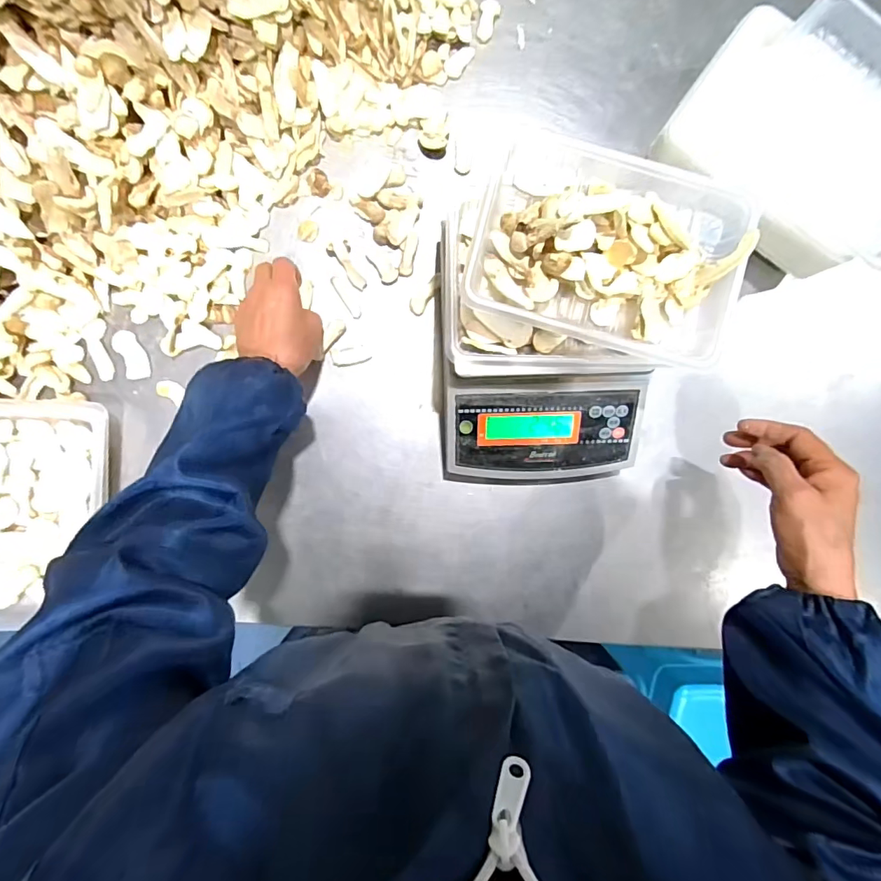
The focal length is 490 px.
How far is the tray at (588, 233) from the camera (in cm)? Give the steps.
Endpoints: (479, 204), (741, 287)
Real size: about 21.9 cm
Size in the image = sqrt((741 - 479)^2 + (287 - 204)^2) = 275 px
Distance = focal length * real size / size in the image = 490 * 21.9 / 275 = 39.0 cm
